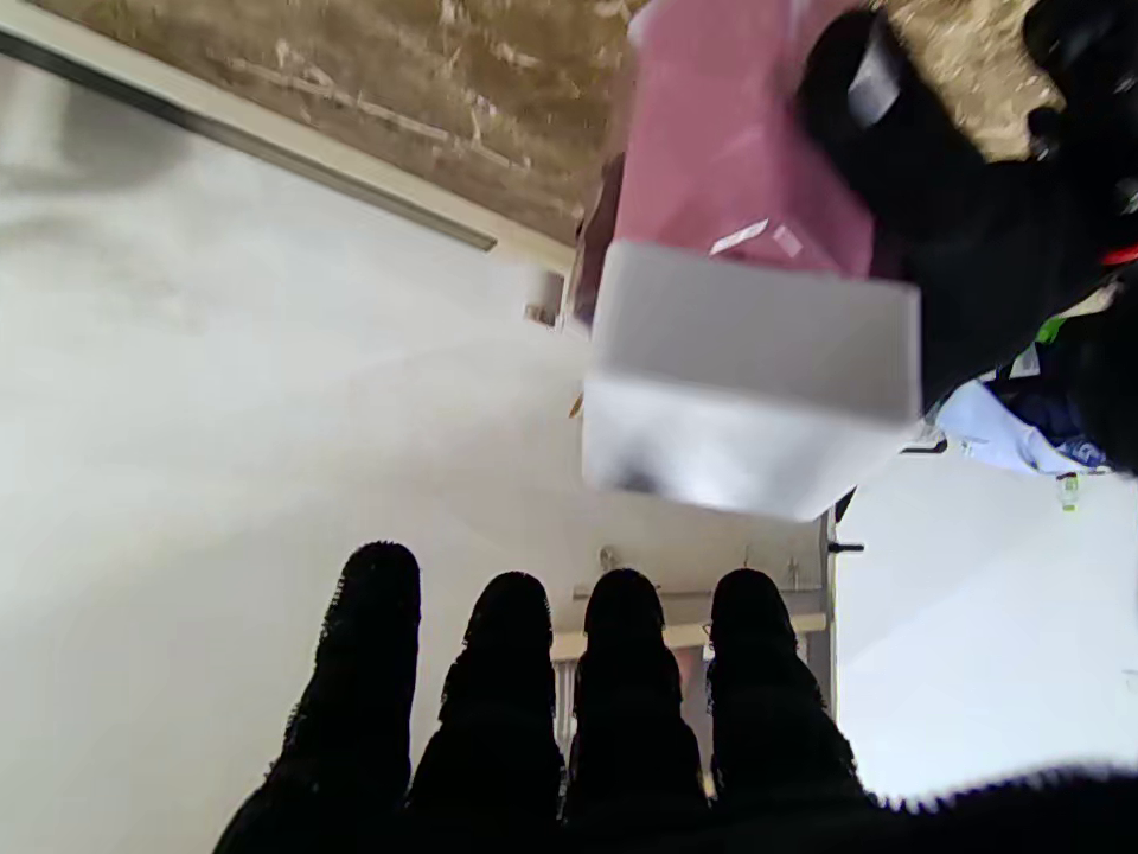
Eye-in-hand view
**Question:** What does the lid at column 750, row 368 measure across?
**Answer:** It measures about 5.5cm.

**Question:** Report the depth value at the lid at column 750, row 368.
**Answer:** Depth: 10.7cm.

